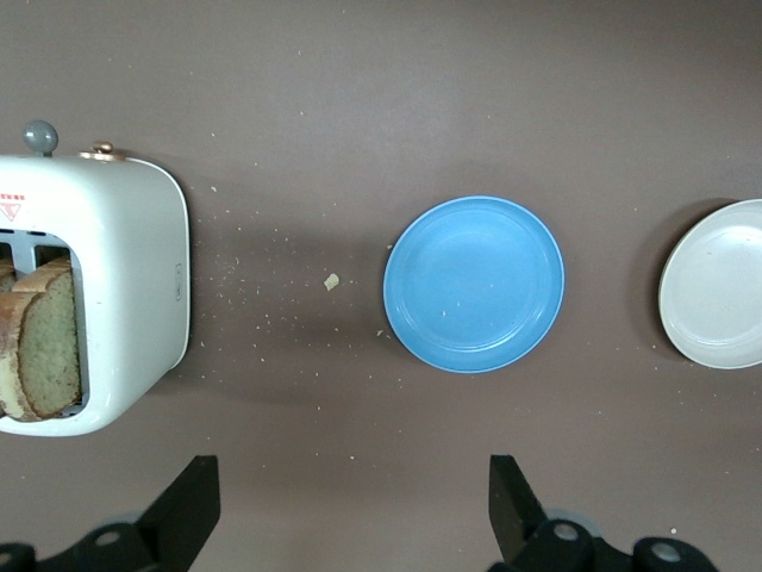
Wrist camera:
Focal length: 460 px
**Question:** Reading the picture as a north-up map, is the bread slice at column 38, row 322 further south than the toaster at column 99, row 207?
**Answer:** yes

**Question:** If I flick the toaster at column 99, row 207 sideways toward whichever left-or-right border of the image is closest, does it go left or right?
**Answer:** left

